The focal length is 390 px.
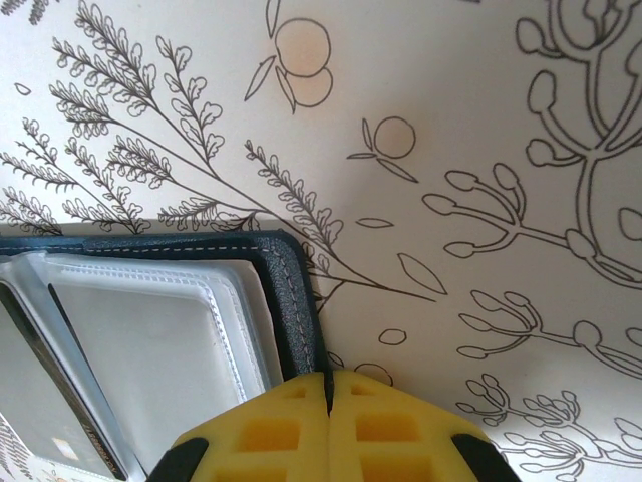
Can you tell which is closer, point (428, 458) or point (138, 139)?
point (428, 458)

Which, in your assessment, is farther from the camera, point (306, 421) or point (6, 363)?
point (6, 363)

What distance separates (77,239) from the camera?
10.3 cm

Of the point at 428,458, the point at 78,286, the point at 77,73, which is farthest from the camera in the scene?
the point at 78,286

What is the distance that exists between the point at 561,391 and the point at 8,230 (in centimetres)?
14.8

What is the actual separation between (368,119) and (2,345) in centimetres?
13.9

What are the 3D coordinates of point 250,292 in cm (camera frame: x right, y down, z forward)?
(-1.6, 1.1, 8.4)

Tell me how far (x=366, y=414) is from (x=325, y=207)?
0.126 feet

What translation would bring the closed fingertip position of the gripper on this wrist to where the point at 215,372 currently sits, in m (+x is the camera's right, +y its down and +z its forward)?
(-0.028, -0.003, 0.003)

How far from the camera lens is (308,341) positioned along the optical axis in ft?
0.288

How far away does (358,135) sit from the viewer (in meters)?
0.065

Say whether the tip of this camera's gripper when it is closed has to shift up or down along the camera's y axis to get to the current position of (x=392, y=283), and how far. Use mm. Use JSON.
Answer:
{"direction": "up", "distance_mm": 27}

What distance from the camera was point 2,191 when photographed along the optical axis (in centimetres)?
10.7

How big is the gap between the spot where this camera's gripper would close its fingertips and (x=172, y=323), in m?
0.041

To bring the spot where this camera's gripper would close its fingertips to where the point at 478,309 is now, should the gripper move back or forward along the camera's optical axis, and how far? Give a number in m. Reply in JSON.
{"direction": "back", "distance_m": 0.021}

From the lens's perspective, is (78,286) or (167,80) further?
(78,286)

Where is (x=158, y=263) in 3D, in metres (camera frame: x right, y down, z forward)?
(-0.037, 0.005, 0.088)

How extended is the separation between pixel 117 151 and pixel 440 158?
2.69 inches

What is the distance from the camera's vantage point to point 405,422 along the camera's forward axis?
0.230 feet

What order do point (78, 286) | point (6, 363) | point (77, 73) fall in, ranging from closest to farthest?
point (77, 73) → point (78, 286) → point (6, 363)

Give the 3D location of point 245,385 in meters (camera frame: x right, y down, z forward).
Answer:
(-0.019, 0.035, 0.095)

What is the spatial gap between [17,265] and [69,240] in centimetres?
1.6

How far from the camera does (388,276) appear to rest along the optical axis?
0.076 metres

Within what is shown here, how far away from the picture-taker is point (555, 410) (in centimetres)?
7.7

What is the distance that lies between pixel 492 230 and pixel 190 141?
0.059 meters

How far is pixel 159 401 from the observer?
0.369 ft

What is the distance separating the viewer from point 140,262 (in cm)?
9.0
